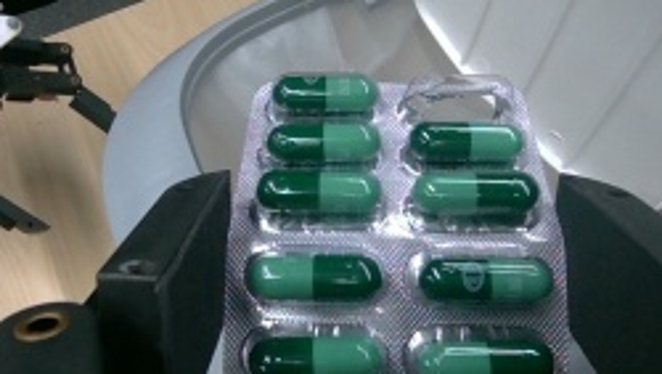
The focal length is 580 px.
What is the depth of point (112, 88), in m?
0.54
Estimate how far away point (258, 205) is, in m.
0.09
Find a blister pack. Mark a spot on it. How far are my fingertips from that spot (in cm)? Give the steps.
Where the fingertips would meet: at (381, 203), depth ≈ 11.2 cm
Blister pack: at (395, 330), depth ≈ 8.1 cm
Ahead = object depth - fingertip depth = 8.1 - 11.2 = -3.1 cm
Right of the fingertips ≈ 0.0 cm
Down from the fingertips ≈ 1.6 cm
Distance = sqrt(ahead^2 + right^2 + down^2) = sqrt((-3.1)^2 + 0.0^2 + 1.6^2) = 3.5 cm
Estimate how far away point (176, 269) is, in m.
0.07
